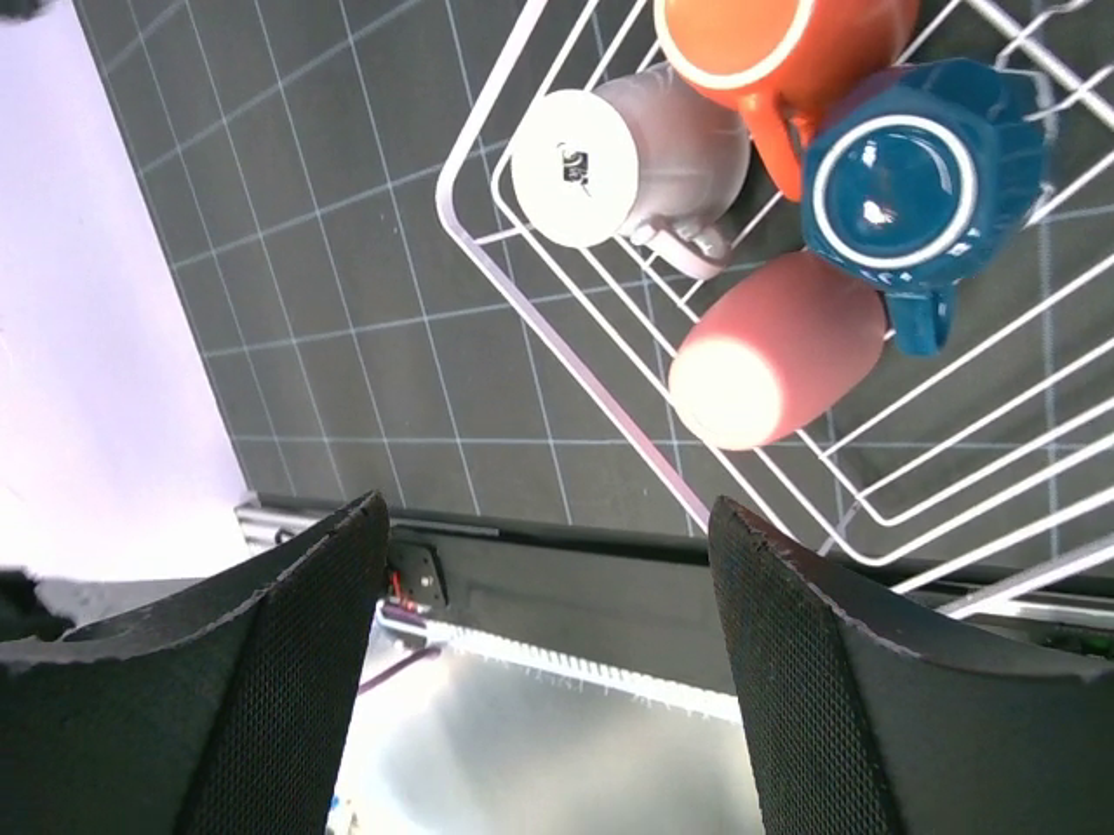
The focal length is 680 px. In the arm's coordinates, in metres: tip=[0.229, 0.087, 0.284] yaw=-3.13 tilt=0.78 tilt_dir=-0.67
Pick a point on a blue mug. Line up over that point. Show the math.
Blue mug: at (926, 166)
Spot straight below the gripper: (823, 319)
Offset right in the image ~ 0.036 m
Offset up in the image ~ 0.065 m
Image right, in the arm's axes = (cos(yaw), sin(yaw)) = (cos(-3.13), sin(-3.13)) = (-1.000, -0.012)
Image up, in the arm's axes = (-sin(yaw), cos(yaw)) = (0.012, -1.000)
Move = offset right * image right + offset up * image up = 0.036 * (-1.000, -0.012) + 0.065 * (0.012, -1.000) = (-0.035, -0.065) m
Goal = tip + move = (0.229, 0.087) + (-0.035, -0.065) = (0.194, 0.022) m
Distance to move = sqrt((-0.035)**2 + (-0.065)**2) = 0.074 m
Lined up before moving (within 0.02 m)? 0.074 >= 0.02, so no
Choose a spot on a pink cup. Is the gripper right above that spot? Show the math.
Pink cup: at (791, 340)
Spot straight below the gripper: (823, 319)
Offset right in the image ~ -0.005 m
Offset up in the image ~ -0.004 m
Image right, in the arm's axes = (cos(yaw), sin(yaw)) = (cos(-3.13), sin(-3.13)) = (-1.000, -0.012)
Image up, in the arm's axes = (-sin(yaw), cos(yaw)) = (0.012, -1.000)
Move = offset right * image right + offset up * image up = -0.005 * (-1.000, -0.012) + (-0.004) * (0.012, -1.000) = (0.005, 0.004) m
Goal = tip + move = (0.229, 0.087) + (0.005, 0.004) = (0.234, 0.091) m
Distance to move = sqrt(0.005**2 + 0.004**2) = 0.006 m
Lined up (within 0.02 m)? 0.006 < 0.02, so yes
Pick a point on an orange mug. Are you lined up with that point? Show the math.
Orange mug: at (771, 60)
Spot straight below the gripper: (823, 319)
Offset right in the image ~ -0.020 m
Offset up in the image ~ 0.095 m
Image right, in the arm's axes = (cos(yaw), sin(yaw)) = (cos(-3.13), sin(-3.13)) = (-1.000, -0.012)
Image up, in the arm's axes = (-sin(yaw), cos(yaw)) = (0.012, -1.000)
Move = offset right * image right + offset up * image up = -0.020 * (-1.000, -0.012) + 0.095 * (0.012, -1.000) = (0.021, -0.095) m
Goal = tip + move = (0.229, 0.087) + (0.021, -0.095) = (0.250, -0.008) m
Distance to move = sqrt(0.021**2 + (-0.095)**2) = 0.097 m
Lined up (within 0.02 m)? 0.097 >= 0.02, so no
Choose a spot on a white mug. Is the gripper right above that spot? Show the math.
White mug: at (636, 157)
Spot straight below the gripper: (823, 319)
Offset right in the image ~ -0.076 m
Offset up in the image ~ 0.062 m
Image right, in the arm's axes = (cos(yaw), sin(yaw)) = (cos(-3.13), sin(-3.13)) = (-1.000, -0.012)
Image up, in the arm's axes = (-sin(yaw), cos(yaw)) = (0.012, -1.000)
Move = offset right * image right + offset up * image up = -0.076 * (-1.000, -0.012) + 0.062 * (0.012, -1.000) = (0.077, -0.061) m
Goal = tip + move = (0.229, 0.087) + (0.077, -0.061) = (0.306, 0.026) m
Distance to move = sqrt(0.077**2 + (-0.061)**2) = 0.098 m
Lined up (within 0.02 m)? 0.098 >= 0.02, so no
